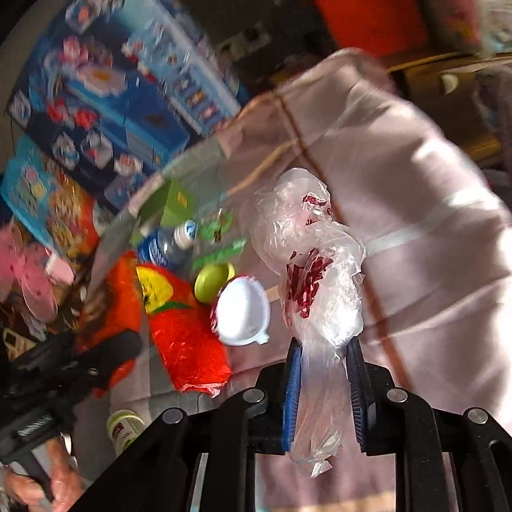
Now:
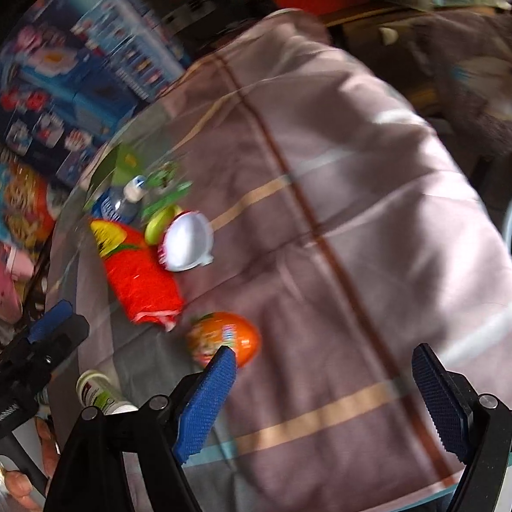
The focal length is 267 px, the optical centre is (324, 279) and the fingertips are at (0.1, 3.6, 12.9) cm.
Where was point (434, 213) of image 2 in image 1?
[506, 326]
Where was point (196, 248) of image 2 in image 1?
[250, 320]
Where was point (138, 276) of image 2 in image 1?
[186, 343]
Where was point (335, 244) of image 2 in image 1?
[400, 345]
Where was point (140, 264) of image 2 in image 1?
[188, 328]
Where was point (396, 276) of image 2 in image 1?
[458, 388]
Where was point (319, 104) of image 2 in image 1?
[389, 172]
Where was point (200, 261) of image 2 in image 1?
[255, 339]
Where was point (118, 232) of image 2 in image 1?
[165, 284]
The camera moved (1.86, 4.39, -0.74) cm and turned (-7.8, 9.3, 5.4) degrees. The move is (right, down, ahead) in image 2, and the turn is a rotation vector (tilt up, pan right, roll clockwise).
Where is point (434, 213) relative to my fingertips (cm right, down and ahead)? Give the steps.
In image 1: (506, 326)
Lens distortion: too large to triangulate
Estimated depth ≈ 16.9 cm
Right of the camera ≈ 7.6 cm
Down from the camera ≈ -4.5 cm
Offset = (right, down, depth) - fingertips = (7.6, -4.5, 16.9) - (0.1, 3.6, 12.9) = (7.5, -8.1, 4.0) cm
Between the fingers? no
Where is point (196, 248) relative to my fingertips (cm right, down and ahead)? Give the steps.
In image 1: (250, 320)
Lens distortion: too large to triangulate
Estimated depth ≈ 23.7 cm
Right of the camera ≈ -12.4 cm
Down from the camera ≈ -3.0 cm
Offset = (right, down, depth) - fingertips = (-12.4, -3.0, 23.7) - (0.1, 3.6, 12.9) = (-12.5, -6.6, 10.8) cm
Between the fingers? no
